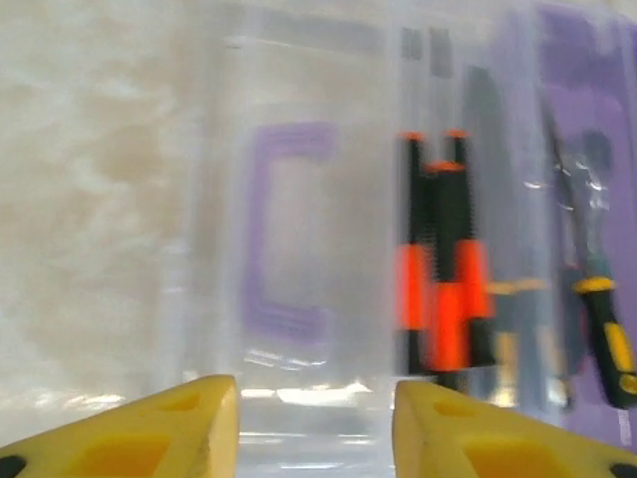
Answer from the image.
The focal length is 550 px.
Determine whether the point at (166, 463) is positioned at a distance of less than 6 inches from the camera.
Yes
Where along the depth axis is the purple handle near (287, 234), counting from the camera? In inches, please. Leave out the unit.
12.6
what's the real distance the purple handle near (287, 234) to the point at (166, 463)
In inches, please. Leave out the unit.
10.1
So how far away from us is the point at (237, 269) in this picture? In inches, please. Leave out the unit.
12.2
